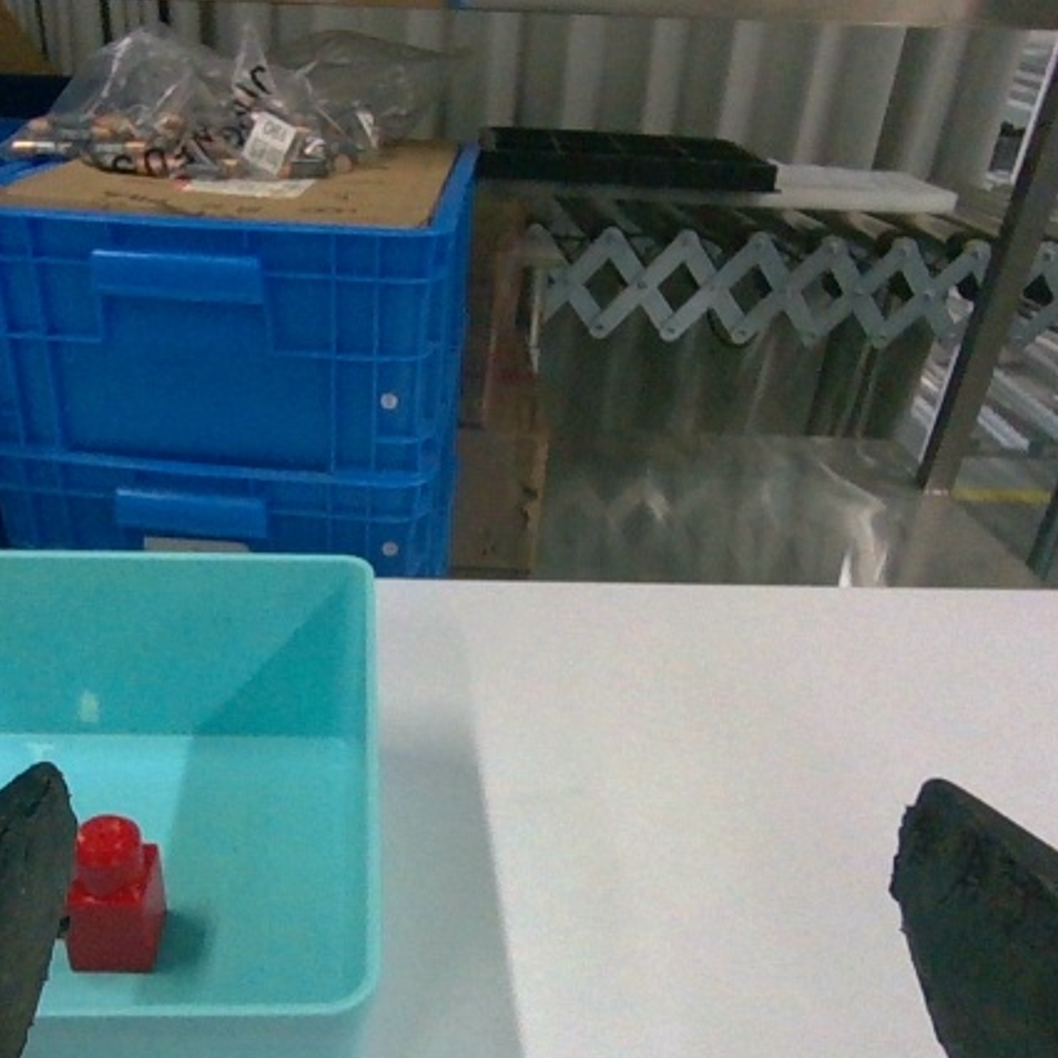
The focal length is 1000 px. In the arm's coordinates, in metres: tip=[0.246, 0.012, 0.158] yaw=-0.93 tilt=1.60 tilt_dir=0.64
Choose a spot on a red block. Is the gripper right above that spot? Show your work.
Red block: pixel (118, 892)
Where the gripper would land: below the image
Error right in the image ≈ -0.101 m
Error up in the image ≈ 0.174 m
Image right, in the arm's axes = (cos(yaw), sin(yaw)) = (cos(-0.93), sin(-0.93)) = (0.598, -0.802)
Image up, in the arm's axes = (-sin(yaw), cos(yaw)) = (0.802, 0.598)
Move = error right * image right + error up * image up = -0.101 * (0.598, -0.802) + 0.174 * (0.802, 0.598) = (0.079, 0.185) m
Target = tip + move = (0.246, 0.012) + (0.079, 0.185) = (0.325, 0.197) m
Length of the move = sqrt(0.079^2 + 0.185^2) = 0.201 m
Lined up (within 0.02 m)? 0.201 >= 0.02, so no
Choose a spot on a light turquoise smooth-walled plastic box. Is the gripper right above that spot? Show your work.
Light turquoise smooth-walled plastic box: pixel (222, 755)
Where the gripper would land: below the image
Error right in the image ≈ -0.087 m
Error up in the image ≈ 0.295 m
Image right, in the arm's axes = (cos(yaw), sin(yaw)) = (cos(-0.93), sin(-0.93)) = (0.598, -0.802)
Image up, in the arm's axes = (-sin(yaw), cos(yaw)) = (0.802, 0.598)
Move = error right * image right + error up * image up = -0.087 * (0.598, -0.802) + 0.295 * (0.802, 0.598) = (0.185, 0.246) m
Target = tip + move = (0.246, 0.012) + (0.185, 0.246) = (0.431, 0.258) m
Length of the move = sqrt(0.185^2 + 0.246^2) = 0.308 m
Lined up (within 0.02 m)? 0.308 >= 0.02, so no
